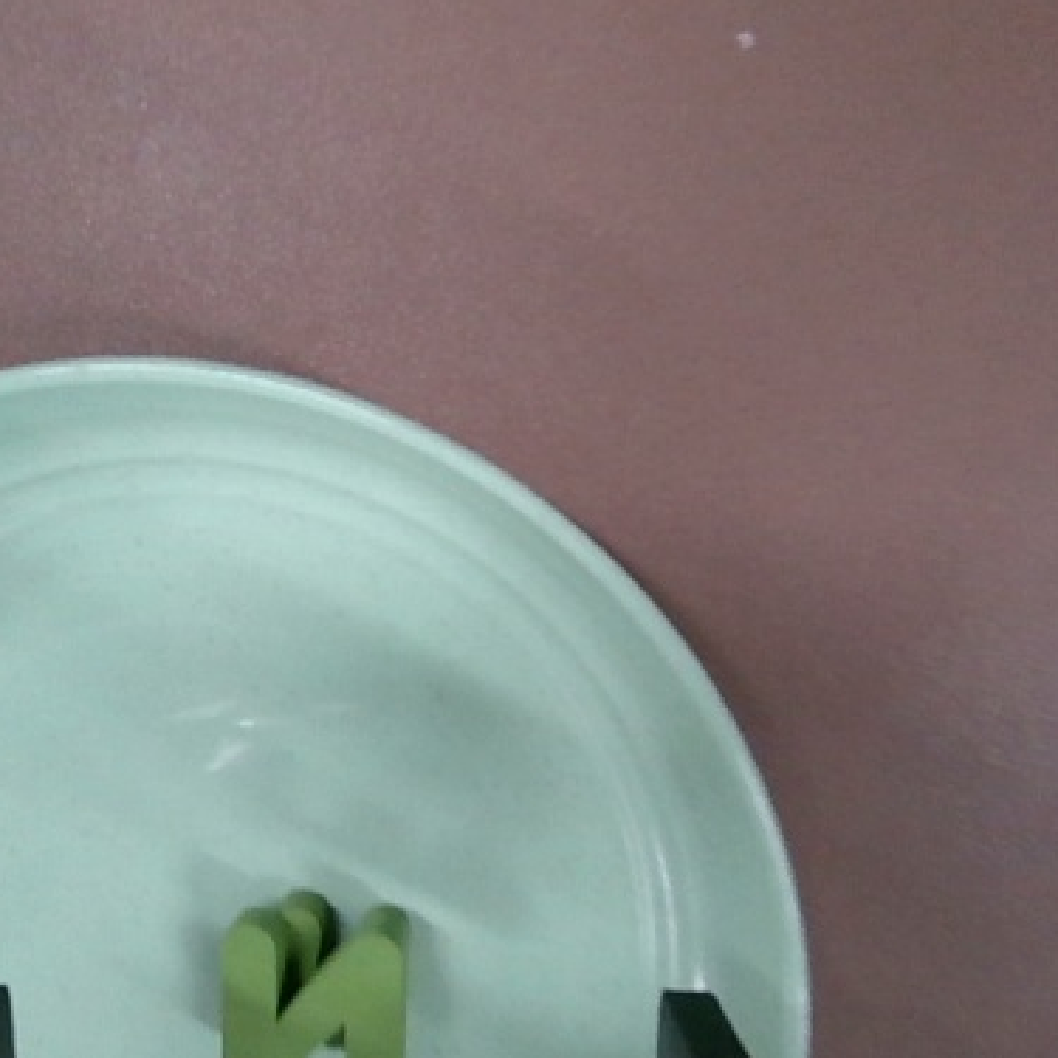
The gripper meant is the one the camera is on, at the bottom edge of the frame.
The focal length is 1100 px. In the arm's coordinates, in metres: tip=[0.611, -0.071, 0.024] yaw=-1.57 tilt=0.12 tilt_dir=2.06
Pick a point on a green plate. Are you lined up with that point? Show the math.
Green plate: at (91, 655)
Going straight down, the gripper lands at: (346, 1016)
Gap right in the image: about -0.045 m
Gap up in the image: about 0.056 m
Image right, in the arm's axes = (cos(yaw), sin(yaw)) = (cos(-1.57), sin(-1.57)) = (0.001, -1.000)
Image up, in the arm's axes = (-sin(yaw), cos(yaw)) = (1.000, 0.001)
Move = gap right * image right + gap up * image up = -0.045 * (0.001, -1.000) + 0.056 * (1.000, 0.001) = (0.056, 0.045) m
New position = tip + move = (0.611, -0.071) + (0.056, 0.045) = (0.667, -0.026) m
Length of the move = sqrt(0.056^2 + 0.045^2) = 0.072 m
Lined up (within 0.02 m)? 0.072 >= 0.02, so no
